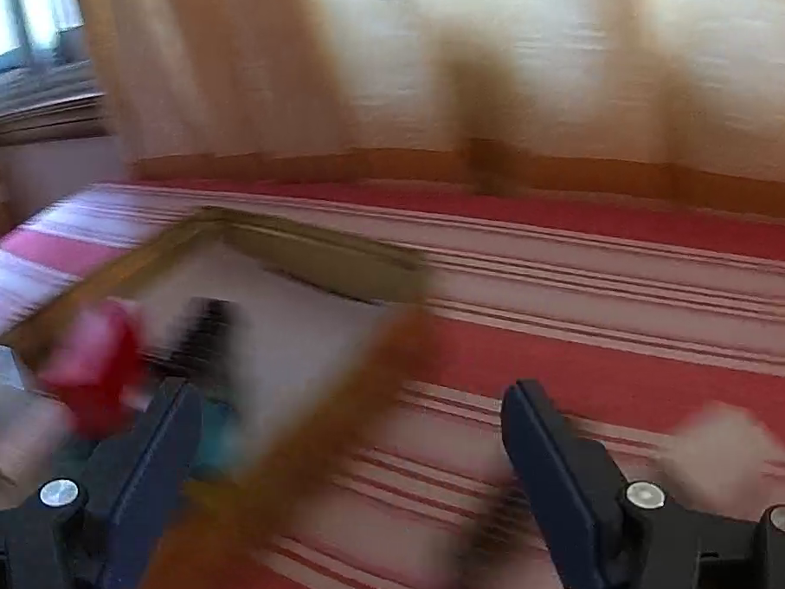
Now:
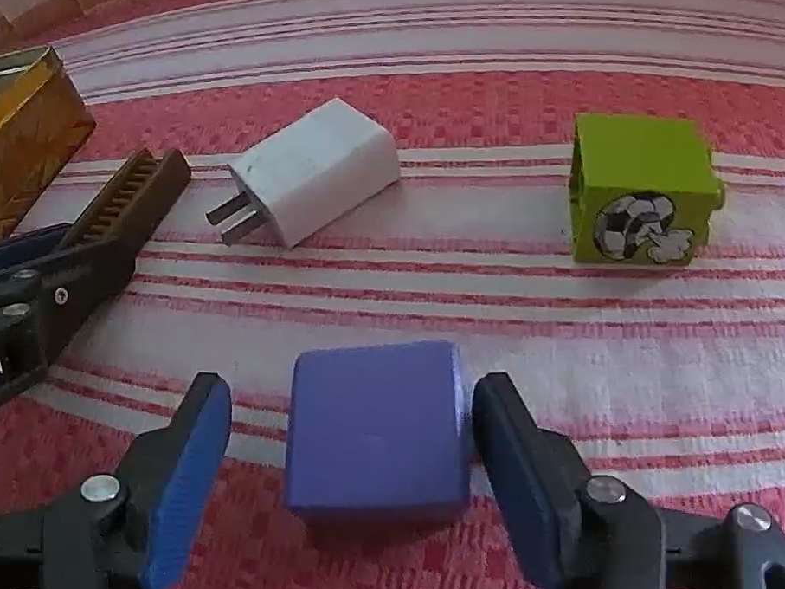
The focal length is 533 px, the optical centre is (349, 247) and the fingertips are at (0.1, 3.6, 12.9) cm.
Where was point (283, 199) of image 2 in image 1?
[720, 496]
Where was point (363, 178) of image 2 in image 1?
[753, 477]
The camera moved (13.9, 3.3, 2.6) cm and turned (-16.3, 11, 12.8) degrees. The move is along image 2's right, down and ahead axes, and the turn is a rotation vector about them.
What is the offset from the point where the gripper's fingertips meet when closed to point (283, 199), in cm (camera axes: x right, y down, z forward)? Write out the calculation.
Same point in image 1: (720, 496)
Lens distortion: too large to triangulate
Depth by eye ≈ 15.8 cm
Right of the camera = (x − centre x) × depth ÷ focal length = (283 − 349) × 15.8 ÷ 533 = -2.0 cm
Down from the camera = (y − centre y) × depth ÷ focal length = (199 − 247) × 15.8 ÷ 533 = -1.4 cm
Offset = (right, down, depth) − fingertips = (-2.0, -1.4, 15.8) − (0.1, 3.6, 12.9) = (-2.1, -5.0, 2.9) cm
Between the fingers? no
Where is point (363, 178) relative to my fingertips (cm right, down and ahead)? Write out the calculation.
Same point in image 1: (753, 477)
Lens distortion: too large to triangulate
Depth by eye ≈ 16.9 cm
Right of the camera = (x − centre x) × depth ÷ focal length = (363 − 349) × 16.9 ÷ 533 = 0.4 cm
Down from the camera = (y − centre y) × depth ÷ focal length = (178 − 247) × 16.9 ÷ 533 = -2.2 cm
Offset = (right, down, depth) − fingertips = (0.4, -2.2, 16.9) − (0.1, 3.6, 12.9) = (0.3, -5.8, 4.0) cm
Between the fingers? no
